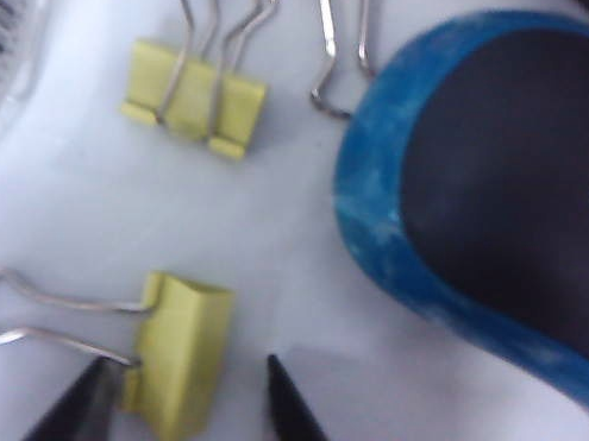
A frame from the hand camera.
**Question:** After turning this image a quarter turn counterclockwise, is the mouse @ x=503, y=193 below or above the pale-yellow clip @ x=177, y=352?
**Answer:** Above.

**Question:** Suppose the pale-yellow clip @ x=177, y=352 gets nudged to the right in the picture; would it end up more centred?
**Answer:** Yes.

**Question:** With y pointing up, when moving the mouse from the mouse @ x=503, y=193 to the pale-yellow clip @ x=177, y=352, is the vertical offset negative or positive?
**Answer:** Negative.

